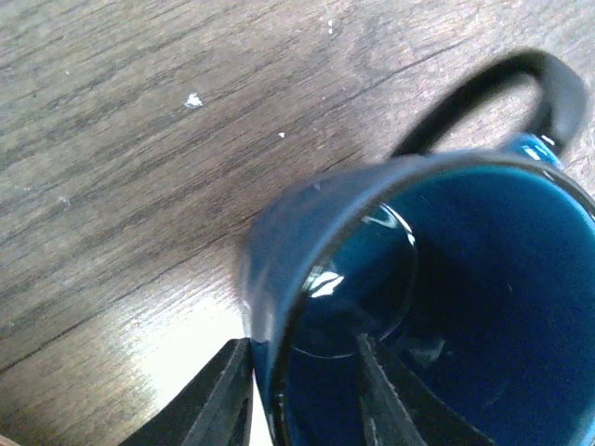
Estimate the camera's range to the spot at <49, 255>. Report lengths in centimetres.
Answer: 12.7 centimetres
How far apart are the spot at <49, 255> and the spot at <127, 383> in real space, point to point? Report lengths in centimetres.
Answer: 5.6 centimetres
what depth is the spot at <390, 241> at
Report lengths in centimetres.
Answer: 14.9 centimetres
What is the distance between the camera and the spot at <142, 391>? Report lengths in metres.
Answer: 0.141 metres
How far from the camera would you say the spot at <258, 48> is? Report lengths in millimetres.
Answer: 138 millimetres
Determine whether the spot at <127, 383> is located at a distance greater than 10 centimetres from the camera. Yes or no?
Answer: yes
